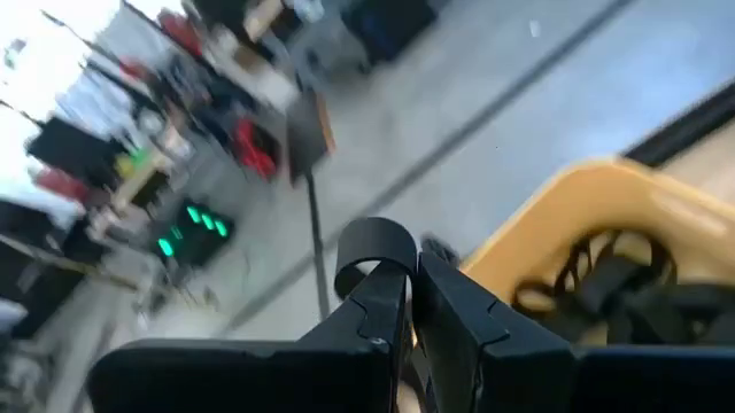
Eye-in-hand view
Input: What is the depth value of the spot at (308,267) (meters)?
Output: 2.087 meters, roughly.
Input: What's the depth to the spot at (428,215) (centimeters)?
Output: Roughly 166.3 centimeters.
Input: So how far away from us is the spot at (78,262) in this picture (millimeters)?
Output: 2971 millimeters or so.
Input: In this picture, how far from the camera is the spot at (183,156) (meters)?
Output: The spot at (183,156) sits about 2.845 meters away.
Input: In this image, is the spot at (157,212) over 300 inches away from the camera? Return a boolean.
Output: False
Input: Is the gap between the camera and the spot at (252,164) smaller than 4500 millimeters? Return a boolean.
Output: True
